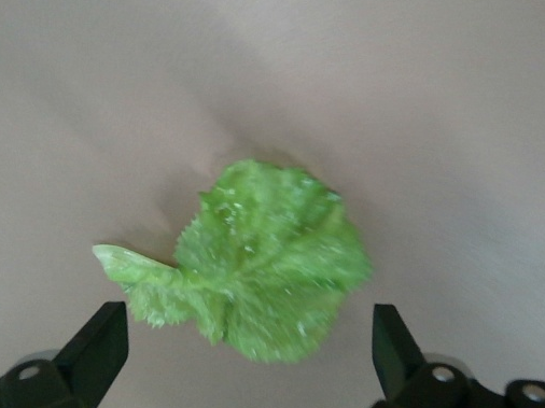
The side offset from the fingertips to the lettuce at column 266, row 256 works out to 4 millimeters right.
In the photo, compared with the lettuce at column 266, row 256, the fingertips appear lower.
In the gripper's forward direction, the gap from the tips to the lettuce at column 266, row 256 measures 95 millimeters.
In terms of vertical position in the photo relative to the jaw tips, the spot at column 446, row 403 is further down.
